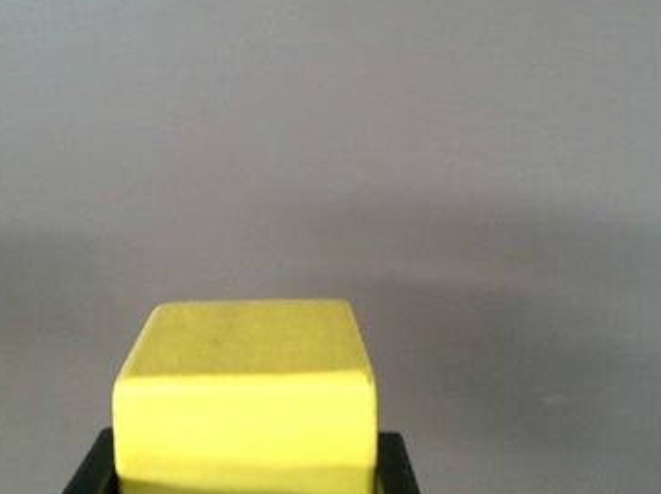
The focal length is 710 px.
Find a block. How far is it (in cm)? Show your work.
Location: (242, 458)
Endpoints: (113, 459), (375, 449)
Size in pixels = √((375 − 113)² + (459 − 449)²) = 262 px
Real size ≈ 4.9 cm
Depth = focal length × real size / size in pixels = 710 × 4.9 / 262 = 13.3 cm
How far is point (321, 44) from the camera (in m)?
0.33
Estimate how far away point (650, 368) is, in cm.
34.9
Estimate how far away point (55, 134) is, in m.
0.34
